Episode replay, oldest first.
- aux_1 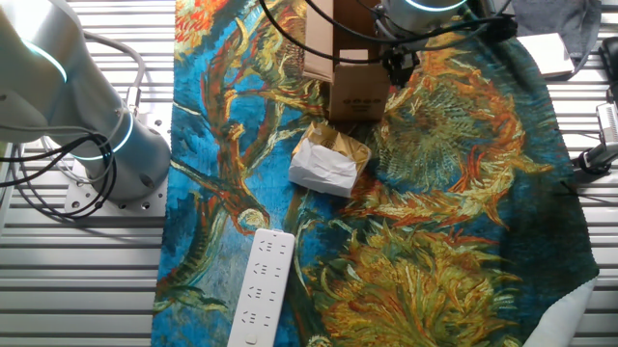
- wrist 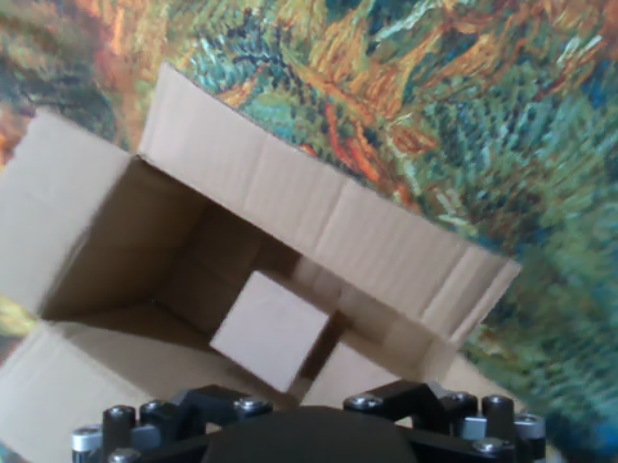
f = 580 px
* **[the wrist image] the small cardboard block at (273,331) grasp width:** 2 inches
